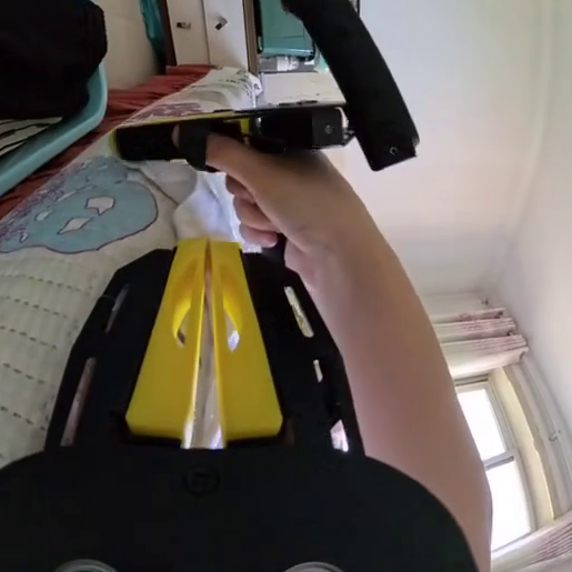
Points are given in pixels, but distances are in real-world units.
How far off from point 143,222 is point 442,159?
2.52 m

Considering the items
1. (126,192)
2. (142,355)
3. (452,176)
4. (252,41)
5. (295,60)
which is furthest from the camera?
(452,176)

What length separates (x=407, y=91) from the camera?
1790mm

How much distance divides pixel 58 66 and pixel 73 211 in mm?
227

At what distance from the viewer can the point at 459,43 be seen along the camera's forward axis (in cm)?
154.8

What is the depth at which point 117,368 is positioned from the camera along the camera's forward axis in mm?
68

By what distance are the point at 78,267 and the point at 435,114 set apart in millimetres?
2437

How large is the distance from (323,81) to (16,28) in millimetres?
1938

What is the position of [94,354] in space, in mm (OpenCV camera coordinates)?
(-47, 19, 69)

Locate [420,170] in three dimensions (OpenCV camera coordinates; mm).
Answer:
(1054, -819, 2186)

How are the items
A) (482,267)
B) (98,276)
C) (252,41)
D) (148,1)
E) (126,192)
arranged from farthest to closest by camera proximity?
1. (482,267)
2. (252,41)
3. (148,1)
4. (126,192)
5. (98,276)

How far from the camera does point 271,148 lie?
162 mm

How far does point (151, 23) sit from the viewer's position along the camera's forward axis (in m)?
0.96

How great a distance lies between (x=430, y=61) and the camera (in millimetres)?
1646

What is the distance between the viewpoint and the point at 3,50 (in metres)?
0.13

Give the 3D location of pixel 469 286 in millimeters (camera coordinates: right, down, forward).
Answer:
(1899, 60, 3004)

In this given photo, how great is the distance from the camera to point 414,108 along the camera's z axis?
6.124 ft

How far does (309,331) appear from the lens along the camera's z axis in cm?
8.9

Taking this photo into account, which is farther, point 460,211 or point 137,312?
point 460,211

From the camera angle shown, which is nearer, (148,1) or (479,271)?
(148,1)

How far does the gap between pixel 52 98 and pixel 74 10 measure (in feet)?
0.37

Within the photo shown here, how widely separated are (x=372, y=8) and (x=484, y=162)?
4.733 ft

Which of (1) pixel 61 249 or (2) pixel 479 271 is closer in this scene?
(1) pixel 61 249
